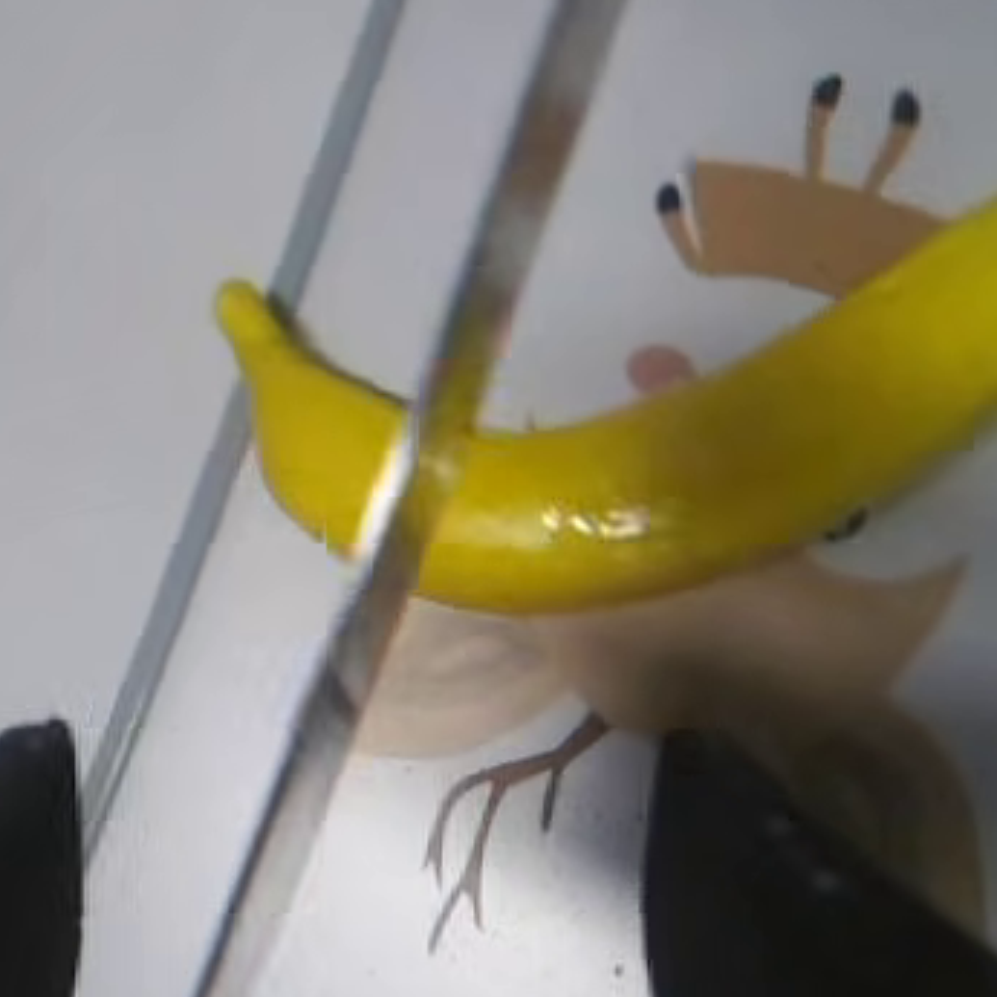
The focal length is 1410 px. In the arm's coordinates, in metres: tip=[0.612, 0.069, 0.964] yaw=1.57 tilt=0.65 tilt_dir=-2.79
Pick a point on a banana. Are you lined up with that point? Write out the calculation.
Banana: pixel (703, 455)
Spot straight below the gripper: (566, 827)
Offset right in the picture ≈ 0.031 m
Offset up in the picture ≈ 0.066 m
Picture right, in the arm's axes = (cos(yaw), sin(yaw)) = (cos(1.57), sin(1.57)) = (0.001, 1.000)
Picture up, in the arm's axes = (-sin(yaw), cos(yaw)) = (-1.000, 0.001)
Move = offset right × picture right + offset up × picture up = 0.031 × (0.001, 1.000) + 0.066 × (-1.000, 0.001) = (-0.066, 0.031) m
Target = tip + move = (0.612, 0.069) + (-0.066, 0.031) = (0.546, 0.100) m
Distance to move = √((-0.066)² + 0.031²) = 0.073 m
Lined up (within 0.02 m)? 0.073 ≥ 0.02, so no
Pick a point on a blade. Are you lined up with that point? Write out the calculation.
Blade: pixel (515, 238)
Spot straight below the gripper: (566, 827)
Offset right in the picture ≈ -0.006 m
Offset up in the picture ≈ 0.124 m
Picture right, in the arm's axes = (cos(yaw), sin(yaw)) = (cos(1.57), sin(1.57)) = (0.001, 1.000)
Picture up, in the arm's axes = (-sin(yaw), cos(yaw)) = (-1.000, 0.001)
Move = offset right × picture right + offset up × picture up = -0.006 × (0.001, 1.000) + 0.124 × (-1.000, 0.001) = (-0.124, -0.006) m
Target = tip + move = (0.612, 0.069) + (-0.124, -0.006) = (0.488, 0.063) m
Distance to move = √((-0.124)² + (-0.006)²) = 0.124 m
Lined up (within 0.02 m)? 0.124 ≥ 0.02, so no
